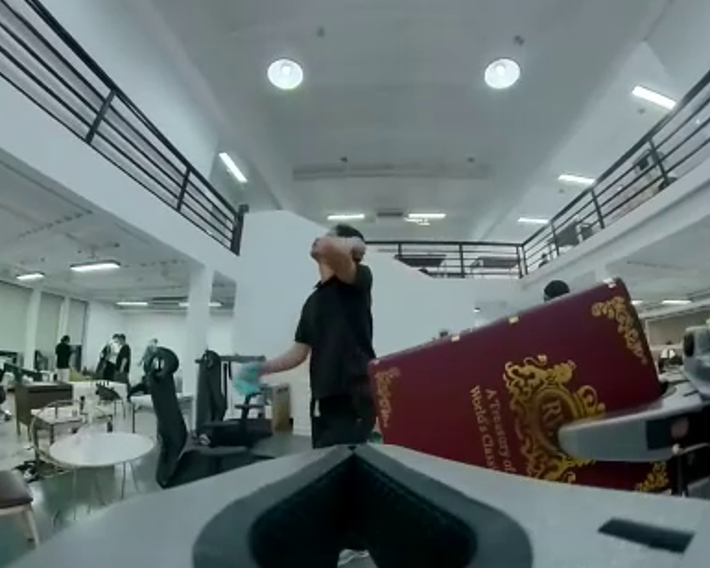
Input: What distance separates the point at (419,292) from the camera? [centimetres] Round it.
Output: 419 centimetres.
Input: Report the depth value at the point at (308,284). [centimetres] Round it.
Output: I'd estimate 422 centimetres.
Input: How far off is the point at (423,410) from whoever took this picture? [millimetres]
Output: Around 242 millimetres.
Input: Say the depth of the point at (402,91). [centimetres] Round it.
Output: The camera is 450 centimetres from the point at (402,91).
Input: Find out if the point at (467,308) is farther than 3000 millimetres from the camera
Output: yep
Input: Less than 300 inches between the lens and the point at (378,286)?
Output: yep
